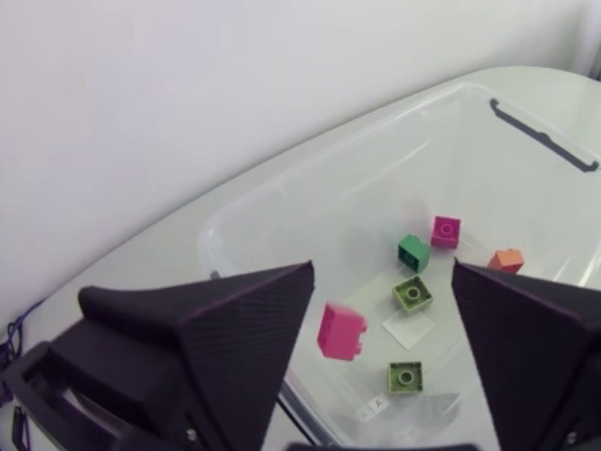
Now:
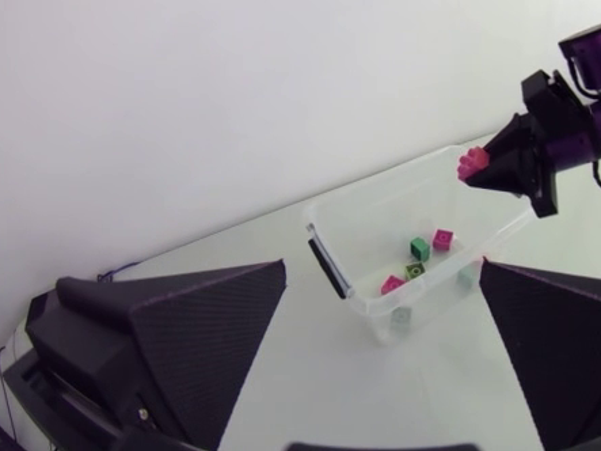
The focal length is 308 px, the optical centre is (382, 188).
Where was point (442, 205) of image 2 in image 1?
[439, 175]
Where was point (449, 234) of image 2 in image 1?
[455, 223]
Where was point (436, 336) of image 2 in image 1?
[461, 392]
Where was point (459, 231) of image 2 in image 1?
[466, 218]
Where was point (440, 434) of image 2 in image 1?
out of view
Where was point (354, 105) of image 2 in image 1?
[288, 32]
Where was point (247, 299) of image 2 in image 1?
on the gripper
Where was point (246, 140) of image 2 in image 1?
[126, 106]
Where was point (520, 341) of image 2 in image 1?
on the gripper
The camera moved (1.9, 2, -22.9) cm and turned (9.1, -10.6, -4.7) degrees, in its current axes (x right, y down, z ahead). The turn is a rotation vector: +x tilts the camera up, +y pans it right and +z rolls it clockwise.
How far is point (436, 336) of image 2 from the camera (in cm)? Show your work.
Match in image 1: (461, 392)
Lens distortion: too large to triangulate
Depth by eye ~ 42.5 cm
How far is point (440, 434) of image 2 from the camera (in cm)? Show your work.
Match in image 1: out of view, so can't triangulate
Depth by eye ~ 30.4 cm
